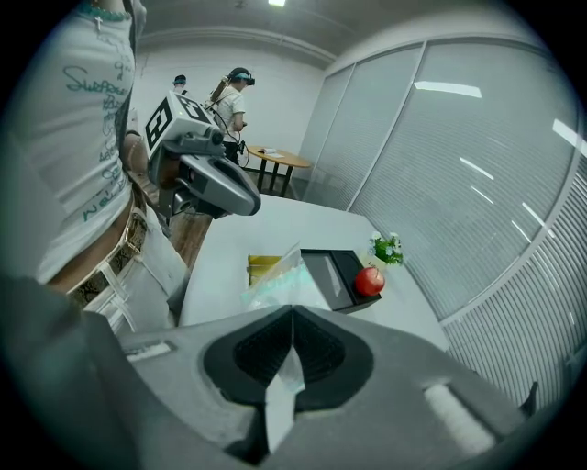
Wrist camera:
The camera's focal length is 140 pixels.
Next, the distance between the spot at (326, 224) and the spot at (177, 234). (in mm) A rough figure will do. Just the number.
1496

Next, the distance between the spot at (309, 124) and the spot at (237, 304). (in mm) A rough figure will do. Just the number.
3134

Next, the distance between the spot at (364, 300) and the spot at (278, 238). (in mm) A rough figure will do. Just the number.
368

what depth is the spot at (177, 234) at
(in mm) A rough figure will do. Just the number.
1213

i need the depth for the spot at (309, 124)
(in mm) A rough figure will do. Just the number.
2306

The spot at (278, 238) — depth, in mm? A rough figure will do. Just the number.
539

